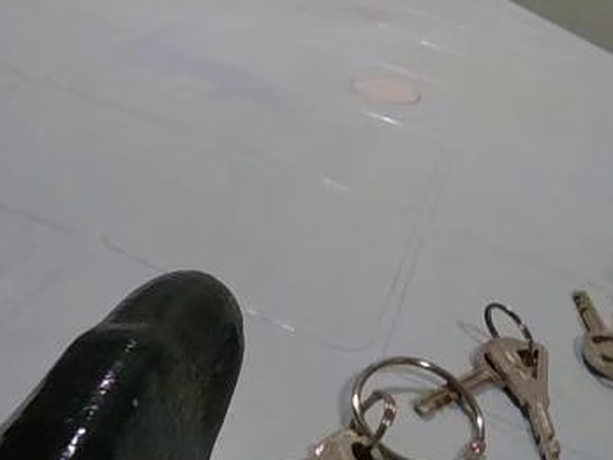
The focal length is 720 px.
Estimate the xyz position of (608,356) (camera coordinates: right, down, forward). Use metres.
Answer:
(0.107, 0.045, 0.239)

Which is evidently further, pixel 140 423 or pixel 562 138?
pixel 562 138

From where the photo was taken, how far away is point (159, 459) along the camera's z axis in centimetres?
7.6

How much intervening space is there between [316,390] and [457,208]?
0.152 meters

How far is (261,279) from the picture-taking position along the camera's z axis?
256mm

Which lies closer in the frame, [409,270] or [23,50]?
[409,270]

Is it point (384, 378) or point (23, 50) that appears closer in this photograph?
point (384, 378)

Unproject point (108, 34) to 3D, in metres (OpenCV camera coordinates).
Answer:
(-0.125, -0.126, 0.487)

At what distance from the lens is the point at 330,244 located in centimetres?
28.5

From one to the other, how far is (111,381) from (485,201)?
294 mm

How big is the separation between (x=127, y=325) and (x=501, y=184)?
0.314 m

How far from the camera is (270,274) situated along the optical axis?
25.9 cm

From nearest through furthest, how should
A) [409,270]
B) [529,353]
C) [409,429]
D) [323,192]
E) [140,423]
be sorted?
[140,423], [409,429], [529,353], [409,270], [323,192]

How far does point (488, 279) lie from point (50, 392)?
0.748ft

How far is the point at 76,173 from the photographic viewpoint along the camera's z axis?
308 mm

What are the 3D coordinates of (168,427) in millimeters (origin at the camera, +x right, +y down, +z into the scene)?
(-14, 21, 79)

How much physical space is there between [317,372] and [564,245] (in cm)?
15.5

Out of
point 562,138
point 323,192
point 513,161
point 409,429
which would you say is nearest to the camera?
point 409,429

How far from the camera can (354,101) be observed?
0.448 meters

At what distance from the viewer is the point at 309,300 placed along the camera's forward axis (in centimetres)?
24.8

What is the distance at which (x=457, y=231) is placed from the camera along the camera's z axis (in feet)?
1.019

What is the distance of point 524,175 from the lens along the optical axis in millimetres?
385

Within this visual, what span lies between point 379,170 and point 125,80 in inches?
6.13
